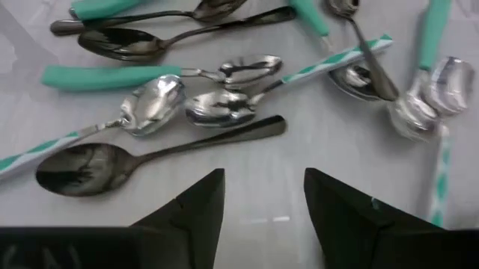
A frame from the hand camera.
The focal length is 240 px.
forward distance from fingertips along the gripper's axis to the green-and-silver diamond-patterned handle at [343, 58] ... 11.6 centimetres
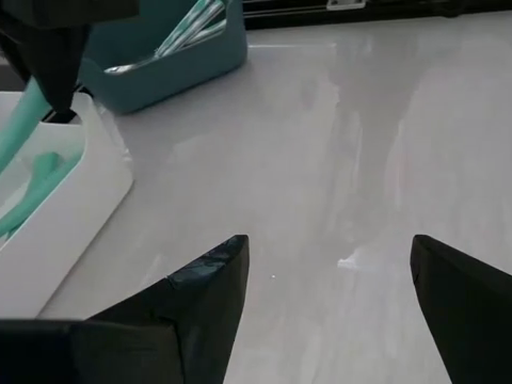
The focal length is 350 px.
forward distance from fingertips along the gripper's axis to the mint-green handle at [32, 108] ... 15.1 centimetres
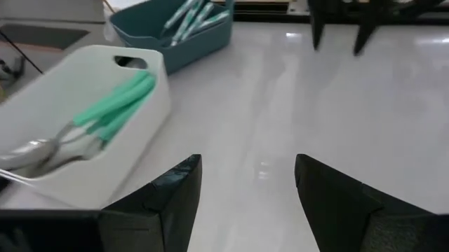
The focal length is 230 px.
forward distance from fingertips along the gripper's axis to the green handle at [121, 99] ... 18.3 centimetres
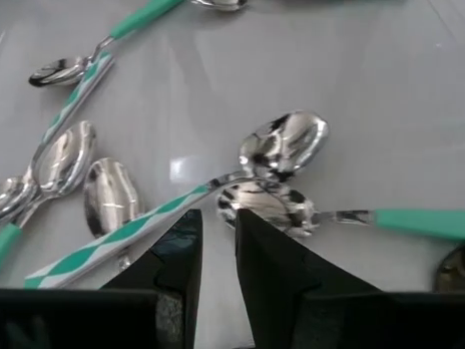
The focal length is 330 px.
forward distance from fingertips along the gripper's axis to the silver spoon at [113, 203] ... 8.3 centimetres
